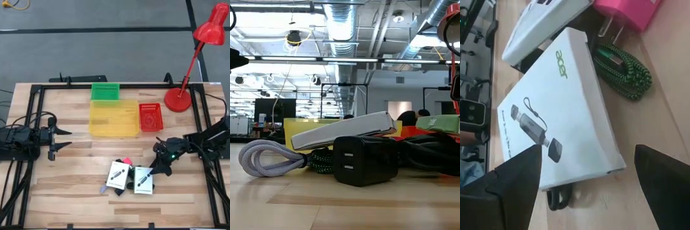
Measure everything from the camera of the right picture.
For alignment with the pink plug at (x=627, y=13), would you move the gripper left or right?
right
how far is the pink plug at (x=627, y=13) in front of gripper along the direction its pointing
5.4 cm
